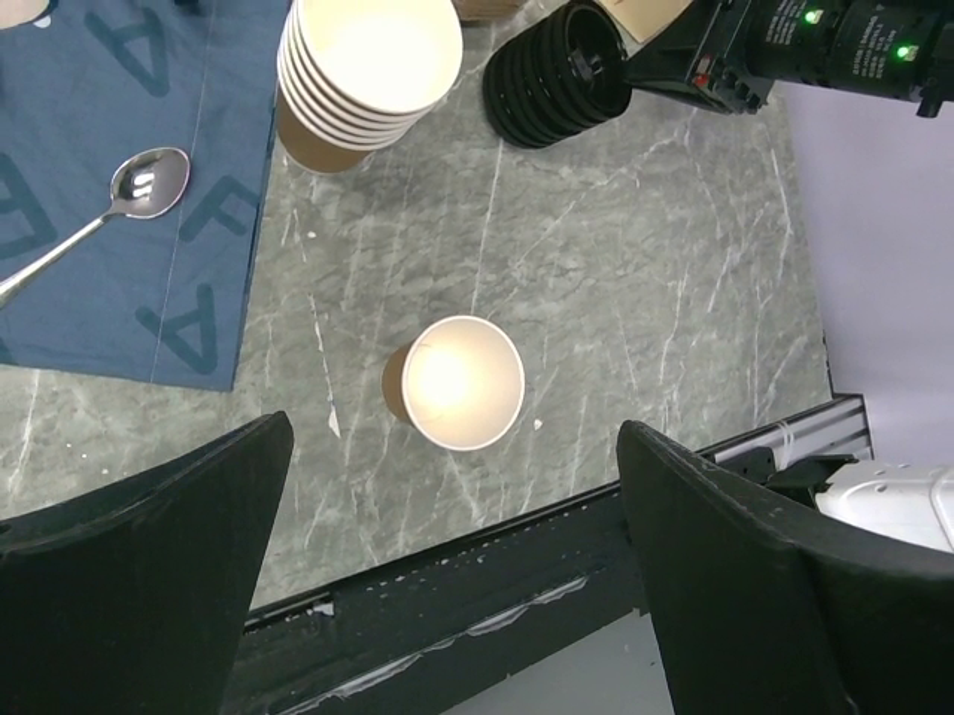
Operator: Relative to the gripper, how far over to the left or right is the spoon? Give it in cm. Reply in plain English.
Robot: The arm's lateral step to align the jaws with the spoon is 20.6 centimeters left.
Operator: gripper pushed 40 centimeters where it points... still short of the spoon?
Robot: No.
